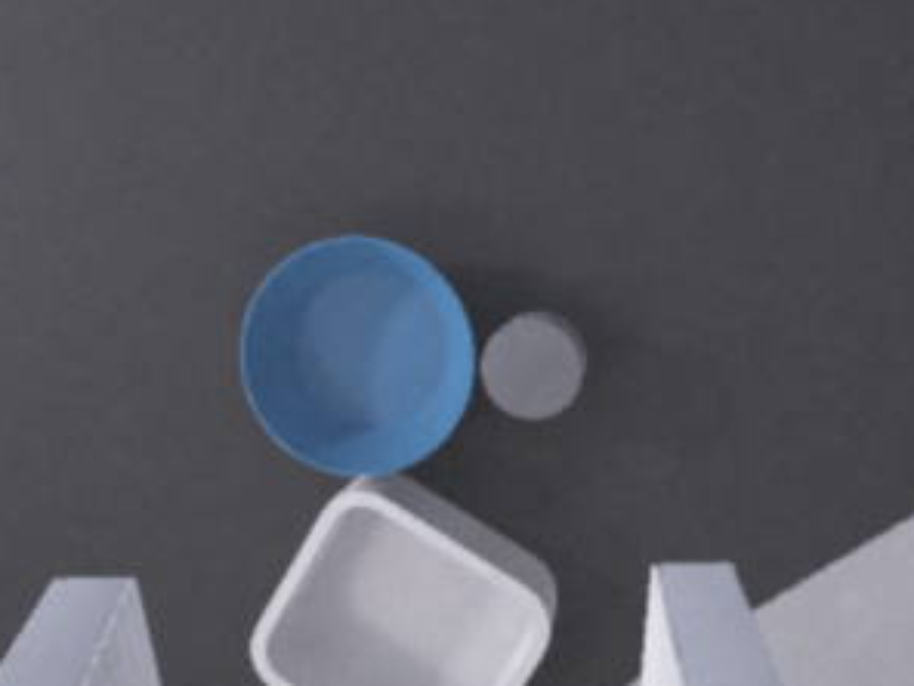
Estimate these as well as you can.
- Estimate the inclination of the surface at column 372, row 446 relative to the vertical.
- 31 deg
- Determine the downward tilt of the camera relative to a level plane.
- 76 deg
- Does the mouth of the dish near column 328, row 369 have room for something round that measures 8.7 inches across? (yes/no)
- no
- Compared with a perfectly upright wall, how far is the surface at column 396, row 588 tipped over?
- 90 deg
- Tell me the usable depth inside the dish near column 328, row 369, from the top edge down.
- 1.2 inches
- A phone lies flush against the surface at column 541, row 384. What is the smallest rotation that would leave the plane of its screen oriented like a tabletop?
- 0 deg
